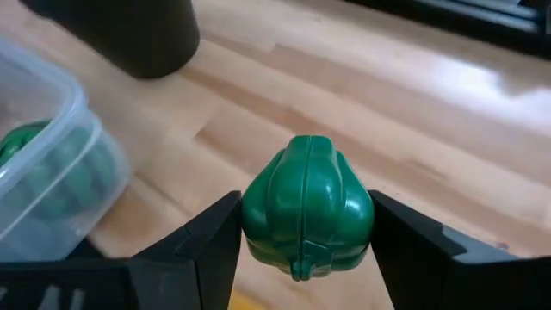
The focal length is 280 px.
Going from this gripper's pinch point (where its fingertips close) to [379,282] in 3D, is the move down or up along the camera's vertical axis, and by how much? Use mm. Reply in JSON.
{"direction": "down", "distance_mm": 54}

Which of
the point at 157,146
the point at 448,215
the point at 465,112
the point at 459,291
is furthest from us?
the point at 157,146

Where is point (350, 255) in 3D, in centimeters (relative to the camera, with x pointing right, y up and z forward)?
(2.3, -3.2, 9.1)

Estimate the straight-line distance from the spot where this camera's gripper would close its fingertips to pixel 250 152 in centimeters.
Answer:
10.4

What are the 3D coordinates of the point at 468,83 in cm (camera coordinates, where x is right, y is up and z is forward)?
(14.0, 5.3, 20.6)

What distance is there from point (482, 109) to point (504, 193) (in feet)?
0.20

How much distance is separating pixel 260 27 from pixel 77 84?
169 millimetres

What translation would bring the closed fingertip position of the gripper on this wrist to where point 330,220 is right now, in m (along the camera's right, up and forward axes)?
(0.004, -0.001, -0.024)

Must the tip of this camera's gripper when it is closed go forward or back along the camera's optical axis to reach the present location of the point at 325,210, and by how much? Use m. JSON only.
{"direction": "back", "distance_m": 0.025}

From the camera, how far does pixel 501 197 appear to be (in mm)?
169

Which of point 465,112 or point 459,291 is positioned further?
point 465,112

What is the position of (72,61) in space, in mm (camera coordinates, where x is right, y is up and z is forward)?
(-209, 94, 276)

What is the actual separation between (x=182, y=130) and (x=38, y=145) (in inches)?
4.08

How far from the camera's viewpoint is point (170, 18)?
0.21 m

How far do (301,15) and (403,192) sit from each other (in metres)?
0.18

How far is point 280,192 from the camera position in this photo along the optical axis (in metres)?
0.09

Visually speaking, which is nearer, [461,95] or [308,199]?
[308,199]

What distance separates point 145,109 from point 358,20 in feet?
0.66

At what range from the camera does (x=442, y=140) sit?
19.0 cm

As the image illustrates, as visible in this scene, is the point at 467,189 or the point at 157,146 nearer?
the point at 467,189

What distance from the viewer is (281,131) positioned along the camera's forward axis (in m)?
0.21

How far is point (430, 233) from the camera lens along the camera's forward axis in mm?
69

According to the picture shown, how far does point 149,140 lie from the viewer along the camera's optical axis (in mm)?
223

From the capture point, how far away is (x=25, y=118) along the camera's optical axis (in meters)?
0.24

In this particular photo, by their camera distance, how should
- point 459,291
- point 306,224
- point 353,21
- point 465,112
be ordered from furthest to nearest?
point 353,21
point 465,112
point 306,224
point 459,291

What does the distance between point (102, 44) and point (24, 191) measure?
125 mm

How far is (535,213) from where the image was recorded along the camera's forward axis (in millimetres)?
163
